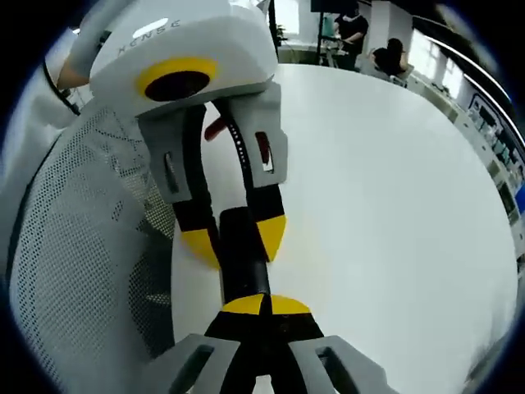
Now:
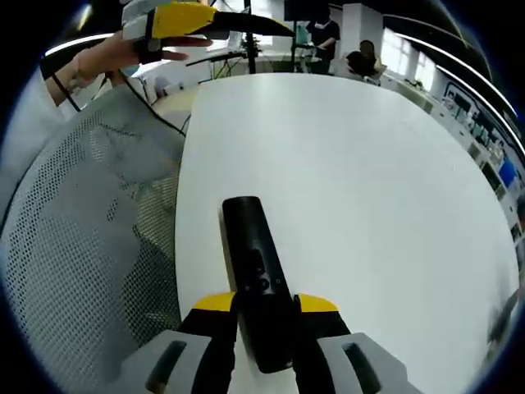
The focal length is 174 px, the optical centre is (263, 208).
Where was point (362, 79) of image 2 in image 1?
[389, 78]
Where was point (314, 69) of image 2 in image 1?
[340, 62]
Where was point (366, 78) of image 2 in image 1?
[392, 77]
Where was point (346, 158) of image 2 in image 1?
[359, 168]
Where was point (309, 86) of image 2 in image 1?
[332, 81]
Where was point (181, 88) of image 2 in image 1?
hidden
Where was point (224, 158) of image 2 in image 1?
[232, 156]
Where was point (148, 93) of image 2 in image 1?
hidden
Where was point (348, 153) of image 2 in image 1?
[362, 161]
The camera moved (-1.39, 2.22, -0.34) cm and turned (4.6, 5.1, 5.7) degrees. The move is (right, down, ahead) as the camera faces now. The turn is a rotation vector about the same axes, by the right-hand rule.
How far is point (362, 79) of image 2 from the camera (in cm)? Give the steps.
Match in image 1: (389, 78)
Lens distortion: too large to triangulate
Depth by eye ≈ 119.8 cm
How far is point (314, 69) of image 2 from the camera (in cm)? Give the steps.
Match in image 1: (340, 62)
Lens distortion: too large to triangulate
Depth by eye ≈ 148.5 cm
